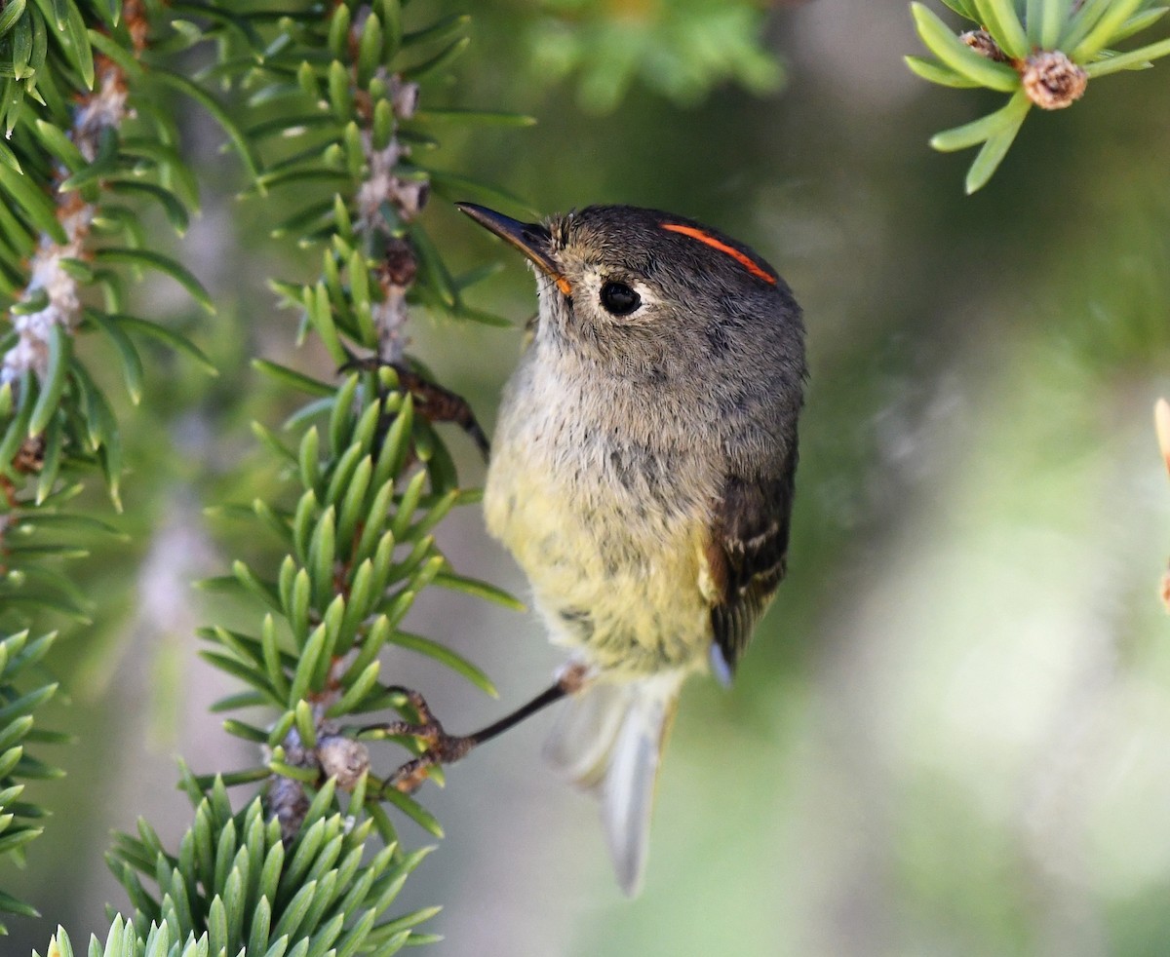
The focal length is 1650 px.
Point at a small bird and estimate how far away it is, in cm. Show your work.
Position in the image: (645, 475)
Endpoints: (627, 892), (655, 213)
Size in the image = √((655 - 627)² + (892 - 213)²) = 680 px
Real size ≈ 6.8 cm
Distance = focal length × real size / size in the image = 1650 × 6.8 / 680 = 16.5 cm
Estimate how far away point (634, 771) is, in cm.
19.9
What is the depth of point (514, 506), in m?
0.163
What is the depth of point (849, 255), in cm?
16.5
